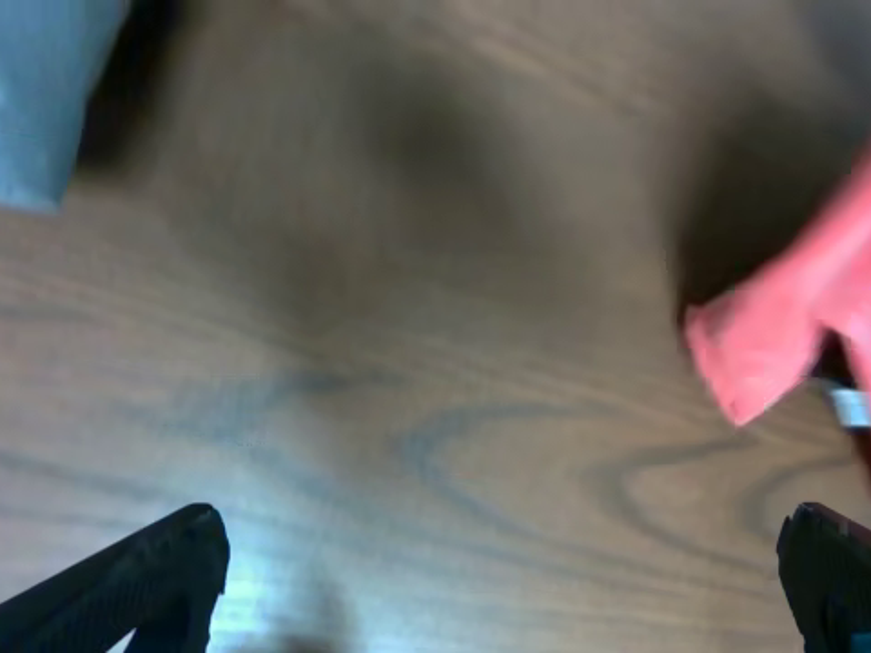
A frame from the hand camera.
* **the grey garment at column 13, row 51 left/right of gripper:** left
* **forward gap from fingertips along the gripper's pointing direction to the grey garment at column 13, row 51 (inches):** 5
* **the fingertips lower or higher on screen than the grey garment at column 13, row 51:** lower
